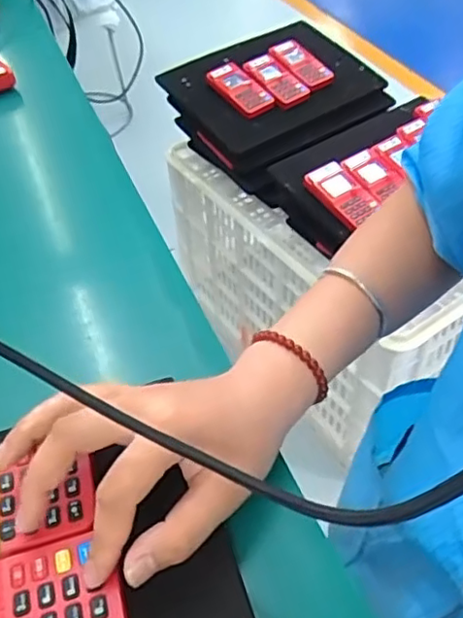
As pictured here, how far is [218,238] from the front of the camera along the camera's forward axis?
1.166 metres

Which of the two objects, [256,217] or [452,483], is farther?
[256,217]

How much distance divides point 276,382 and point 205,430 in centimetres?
6.0

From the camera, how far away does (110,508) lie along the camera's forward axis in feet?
0.926

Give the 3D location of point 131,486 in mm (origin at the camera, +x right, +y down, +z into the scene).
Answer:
(-46, 80, 285)

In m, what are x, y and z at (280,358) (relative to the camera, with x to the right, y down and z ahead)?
(0.028, 0.028, 0.357)

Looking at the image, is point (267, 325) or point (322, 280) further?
point (267, 325)

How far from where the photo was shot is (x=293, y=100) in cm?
98.9

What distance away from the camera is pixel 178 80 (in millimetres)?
1042

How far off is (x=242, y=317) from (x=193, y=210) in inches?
9.58

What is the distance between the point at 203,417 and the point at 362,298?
13.6cm

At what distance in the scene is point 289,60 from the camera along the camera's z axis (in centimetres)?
102.0

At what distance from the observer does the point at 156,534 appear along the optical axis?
29.0 centimetres

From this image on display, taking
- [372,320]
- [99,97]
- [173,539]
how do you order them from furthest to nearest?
[99,97]
[372,320]
[173,539]

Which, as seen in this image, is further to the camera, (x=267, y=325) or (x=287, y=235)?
(x=267, y=325)

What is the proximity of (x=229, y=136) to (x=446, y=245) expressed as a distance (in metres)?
0.659

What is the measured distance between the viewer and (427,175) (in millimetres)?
348

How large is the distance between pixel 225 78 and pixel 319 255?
33.9 cm

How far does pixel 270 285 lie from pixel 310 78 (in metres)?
0.364

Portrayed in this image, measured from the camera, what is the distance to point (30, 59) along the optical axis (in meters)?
0.775

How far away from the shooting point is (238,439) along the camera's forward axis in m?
0.315

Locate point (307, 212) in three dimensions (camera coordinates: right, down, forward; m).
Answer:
(0.112, -0.143, 0.886)

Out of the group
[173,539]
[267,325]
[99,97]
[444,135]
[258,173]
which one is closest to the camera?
[173,539]
